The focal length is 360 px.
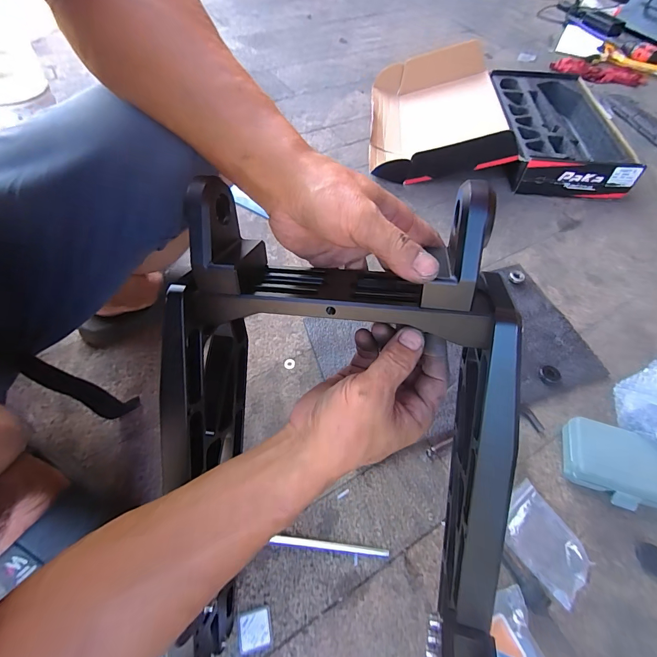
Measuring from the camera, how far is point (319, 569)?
1.426 feet

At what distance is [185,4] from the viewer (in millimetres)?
217

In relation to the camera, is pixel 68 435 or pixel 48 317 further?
pixel 68 435

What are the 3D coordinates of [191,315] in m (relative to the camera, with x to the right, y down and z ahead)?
(-0.102, -0.010, 0.276)

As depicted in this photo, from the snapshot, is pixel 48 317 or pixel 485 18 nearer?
pixel 48 317

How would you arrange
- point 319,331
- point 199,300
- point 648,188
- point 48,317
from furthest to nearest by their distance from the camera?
point 648,188
point 319,331
point 48,317
point 199,300

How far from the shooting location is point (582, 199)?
0.796 meters

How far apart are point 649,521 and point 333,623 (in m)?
0.411

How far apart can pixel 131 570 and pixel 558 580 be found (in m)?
0.458

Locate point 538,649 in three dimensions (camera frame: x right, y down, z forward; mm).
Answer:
(223, 338, 385)

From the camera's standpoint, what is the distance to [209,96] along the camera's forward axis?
220 mm

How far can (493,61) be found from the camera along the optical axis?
119.9 cm

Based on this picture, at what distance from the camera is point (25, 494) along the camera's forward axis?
1.256 feet

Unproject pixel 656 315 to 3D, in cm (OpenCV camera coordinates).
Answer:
(60.1, -2.4, 63.7)

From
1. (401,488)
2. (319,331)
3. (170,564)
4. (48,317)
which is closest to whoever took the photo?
(170,564)

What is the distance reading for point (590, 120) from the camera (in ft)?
2.794

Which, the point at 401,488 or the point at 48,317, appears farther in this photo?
the point at 401,488

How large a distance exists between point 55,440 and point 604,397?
793mm

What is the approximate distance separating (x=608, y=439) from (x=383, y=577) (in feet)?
1.113

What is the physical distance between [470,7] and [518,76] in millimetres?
849

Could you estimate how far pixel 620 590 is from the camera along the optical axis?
422 mm

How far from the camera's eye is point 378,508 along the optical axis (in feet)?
1.539

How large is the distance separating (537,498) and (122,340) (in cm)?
64.6
